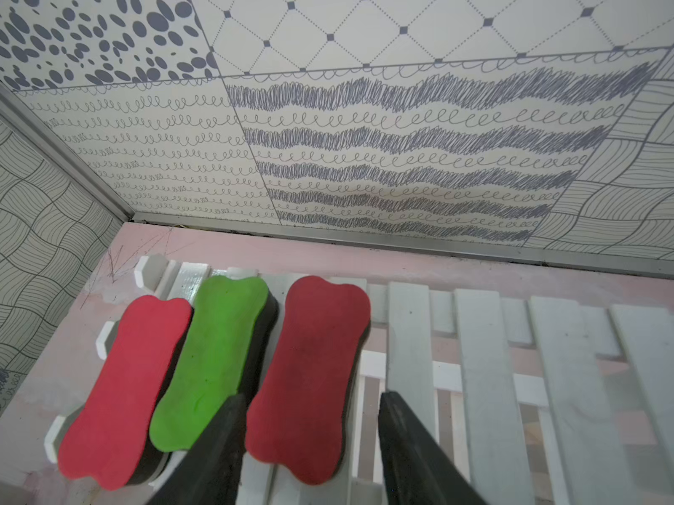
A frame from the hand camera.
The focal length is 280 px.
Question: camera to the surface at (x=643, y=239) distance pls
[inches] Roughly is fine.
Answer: 17 inches or so.

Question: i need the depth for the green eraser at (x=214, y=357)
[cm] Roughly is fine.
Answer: Maybe 12 centimetres.

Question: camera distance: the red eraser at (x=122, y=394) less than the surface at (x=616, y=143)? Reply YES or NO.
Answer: YES.

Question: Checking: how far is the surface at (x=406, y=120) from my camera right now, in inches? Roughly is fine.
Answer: Somewhere near 13 inches.

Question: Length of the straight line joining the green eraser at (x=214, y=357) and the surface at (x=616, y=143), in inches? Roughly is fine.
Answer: Around 17 inches.

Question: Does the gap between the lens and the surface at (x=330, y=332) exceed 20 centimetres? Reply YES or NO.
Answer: NO.

